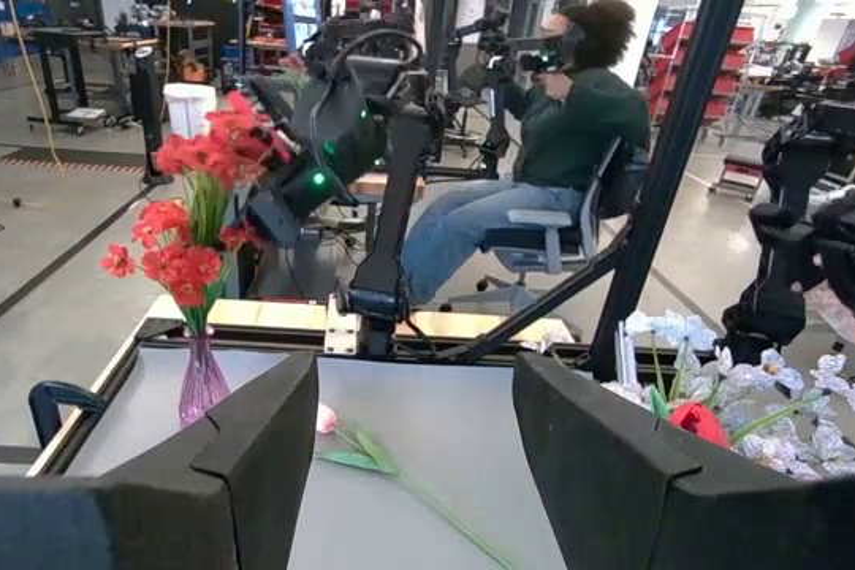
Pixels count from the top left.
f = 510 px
1. Before grasping the blossom at (116, 262), does the gripper need to go left?
A. Yes
B. No
A.
2. How much farther forward along the approach axis is the blossom at (116, 262) than the fingertips?
A. 19.3 cm
B. 10.5 cm
C. 5.8 cm
D. 35.3 cm
D.
